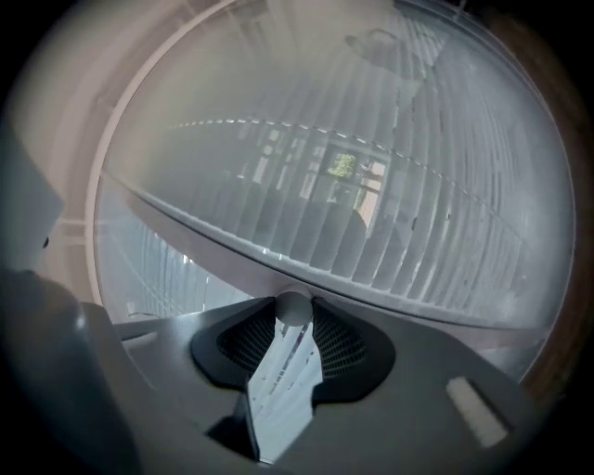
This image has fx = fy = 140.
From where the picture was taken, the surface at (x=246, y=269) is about 116 millimetres away.
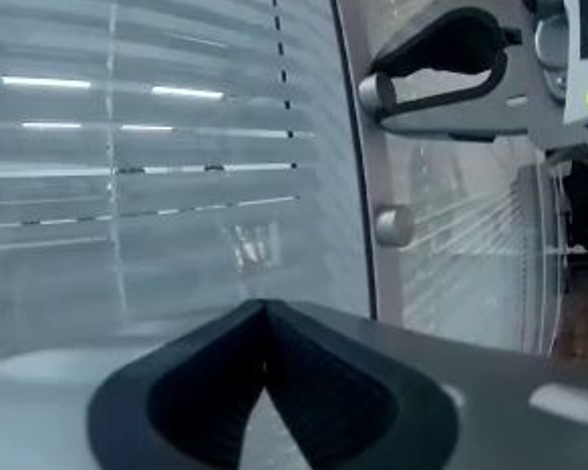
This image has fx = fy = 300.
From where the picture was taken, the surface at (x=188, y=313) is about 121 millimetres away.
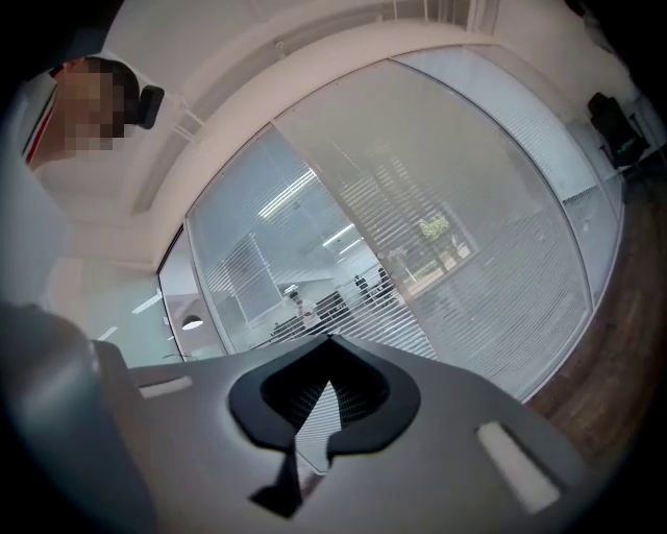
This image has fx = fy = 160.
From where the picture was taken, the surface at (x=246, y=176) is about 677 millimetres away.
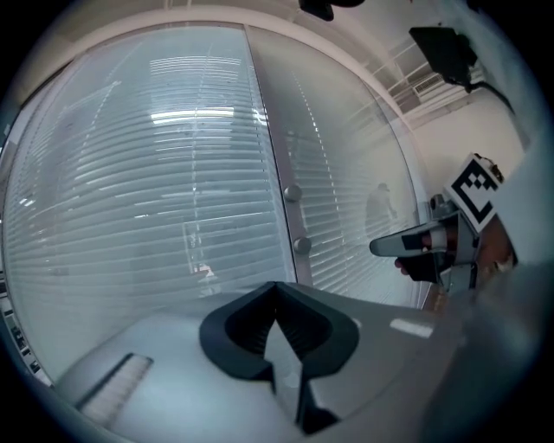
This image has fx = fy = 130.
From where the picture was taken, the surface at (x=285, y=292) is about 91 millimetres away.
